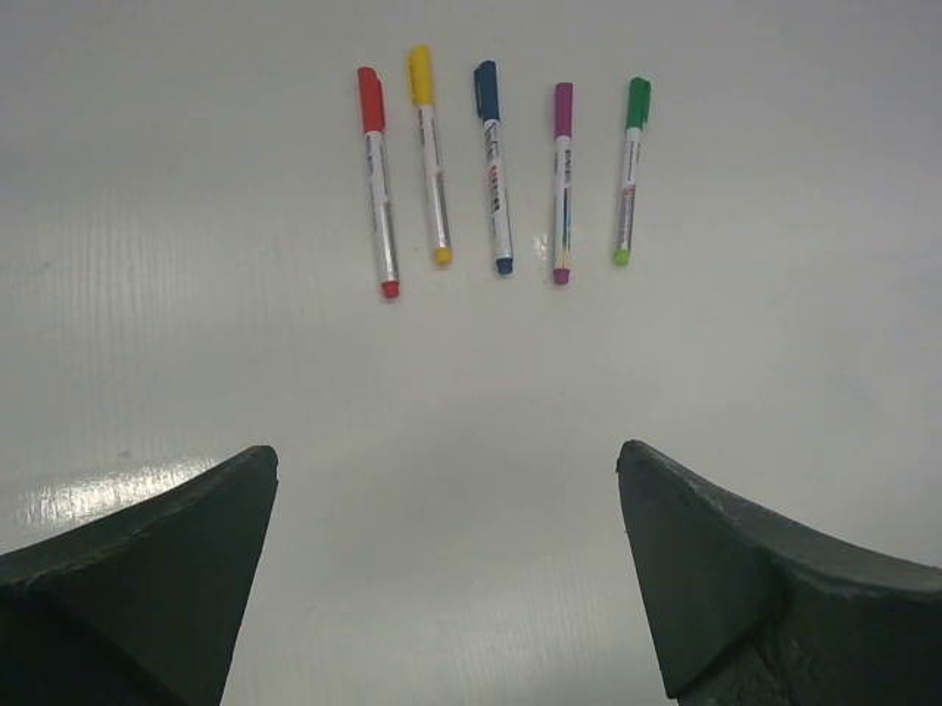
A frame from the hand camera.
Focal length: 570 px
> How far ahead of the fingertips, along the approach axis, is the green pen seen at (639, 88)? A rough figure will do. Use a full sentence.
The gripper's remaining advance to be level with the green pen seen at (639, 88) is 33 centimetres.
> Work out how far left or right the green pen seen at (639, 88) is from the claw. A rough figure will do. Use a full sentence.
Measured left/right from the fingertips, the green pen seen at (639, 88) sits 12 centimetres right.
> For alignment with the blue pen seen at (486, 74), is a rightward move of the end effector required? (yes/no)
Yes.
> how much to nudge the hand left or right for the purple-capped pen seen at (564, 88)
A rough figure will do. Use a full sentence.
For the fingers to line up with the purple-capped pen seen at (564, 88), the hand should shift 7 centimetres right.
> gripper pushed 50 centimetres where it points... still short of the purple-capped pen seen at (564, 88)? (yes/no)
No.
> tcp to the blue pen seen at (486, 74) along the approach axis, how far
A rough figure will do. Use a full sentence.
Only counting the approach direction, the blue pen seen at (486, 74) is forward of the fingertip plane by 30 centimetres.
